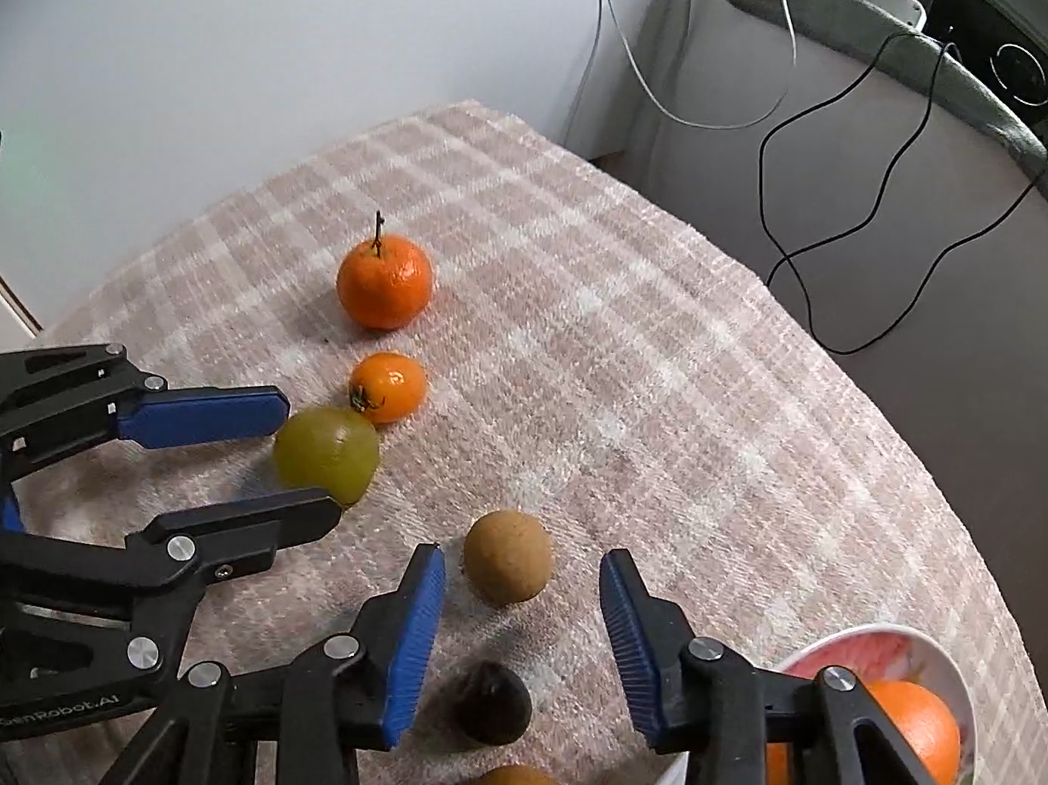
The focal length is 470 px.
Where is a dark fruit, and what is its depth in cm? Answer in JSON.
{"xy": [495, 703], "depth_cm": 10.8}
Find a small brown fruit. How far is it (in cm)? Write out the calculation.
Pixel: (507, 545)
Edge pixels: (498, 511), (517, 602)
Apparent size = √((517 − 498)² + (602 − 511)²) = 93 px
Real size ≈ 2.7 cm
Distance from the camera = focal length × real size / apparent size = 470 × 2.7 / 93 = 13.6 cm
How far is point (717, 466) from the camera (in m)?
0.164
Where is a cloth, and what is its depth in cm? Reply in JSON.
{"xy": [621, 385], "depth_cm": 17.4}
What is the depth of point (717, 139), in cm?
38.0
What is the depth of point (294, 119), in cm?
22.2
